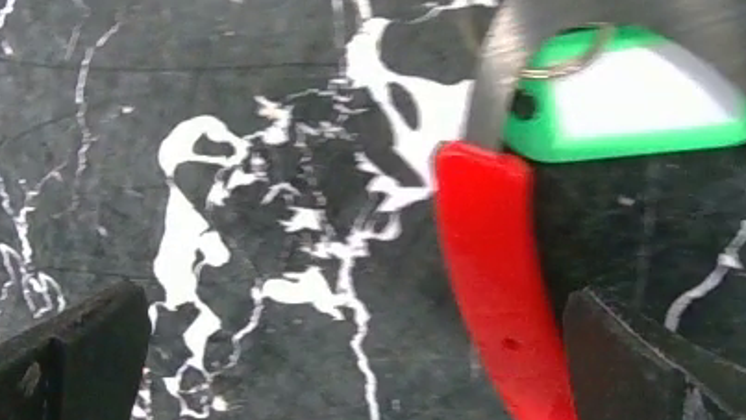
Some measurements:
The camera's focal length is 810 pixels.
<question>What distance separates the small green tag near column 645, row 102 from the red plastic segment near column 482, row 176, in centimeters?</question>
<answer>3.0 centimeters.</answer>
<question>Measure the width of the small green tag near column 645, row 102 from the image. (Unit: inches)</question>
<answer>0.8 inches.</answer>
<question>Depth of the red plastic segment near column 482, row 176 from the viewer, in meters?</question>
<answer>0.141 meters.</answer>
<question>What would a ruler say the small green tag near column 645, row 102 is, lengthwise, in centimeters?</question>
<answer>3.4 centimeters.</answer>
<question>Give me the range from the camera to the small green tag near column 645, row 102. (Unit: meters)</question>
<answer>0.130 meters.</answer>
